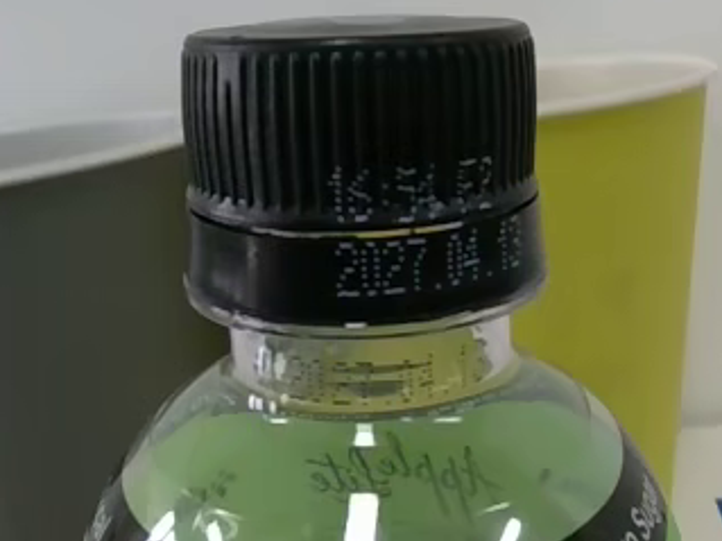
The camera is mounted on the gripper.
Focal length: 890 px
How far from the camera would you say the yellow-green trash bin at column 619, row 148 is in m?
0.319
